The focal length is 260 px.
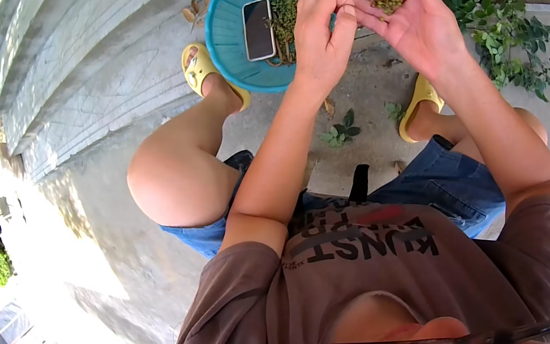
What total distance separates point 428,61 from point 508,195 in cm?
21.8

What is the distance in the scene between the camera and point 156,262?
1332mm

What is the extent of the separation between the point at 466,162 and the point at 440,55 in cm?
21.3

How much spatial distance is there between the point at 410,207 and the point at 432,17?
10.40 inches

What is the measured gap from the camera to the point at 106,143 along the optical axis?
115.4cm

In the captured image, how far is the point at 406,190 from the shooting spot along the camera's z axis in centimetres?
43.9

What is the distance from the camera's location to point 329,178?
878 millimetres

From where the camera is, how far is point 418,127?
65.1cm

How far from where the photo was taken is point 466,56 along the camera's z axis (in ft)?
0.63

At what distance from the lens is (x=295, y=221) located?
418 mm

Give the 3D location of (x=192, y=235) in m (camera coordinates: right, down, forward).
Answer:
(-0.125, 0.094, 0.372)

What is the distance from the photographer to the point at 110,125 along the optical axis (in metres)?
0.90

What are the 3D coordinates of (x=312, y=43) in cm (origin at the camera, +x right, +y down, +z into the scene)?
(3.3, -12.4, 23.0)

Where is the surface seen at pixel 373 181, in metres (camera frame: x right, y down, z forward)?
(0.329, 0.034, 0.839)

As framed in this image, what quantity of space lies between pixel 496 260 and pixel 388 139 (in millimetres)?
643

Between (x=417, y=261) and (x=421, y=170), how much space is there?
0.796 feet

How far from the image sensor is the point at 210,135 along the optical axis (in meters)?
0.47
